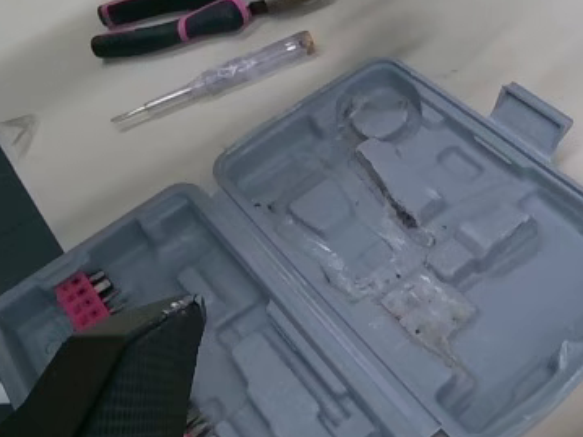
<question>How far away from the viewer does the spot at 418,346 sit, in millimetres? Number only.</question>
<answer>257</answer>
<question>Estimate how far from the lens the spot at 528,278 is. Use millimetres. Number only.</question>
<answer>268</answer>
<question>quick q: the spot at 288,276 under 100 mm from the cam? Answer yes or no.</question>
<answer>no</answer>
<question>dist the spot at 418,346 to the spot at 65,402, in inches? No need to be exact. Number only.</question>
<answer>8</answer>
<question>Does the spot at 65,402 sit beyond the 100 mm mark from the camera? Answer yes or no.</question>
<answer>no</answer>
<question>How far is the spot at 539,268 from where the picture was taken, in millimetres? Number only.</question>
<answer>269</answer>
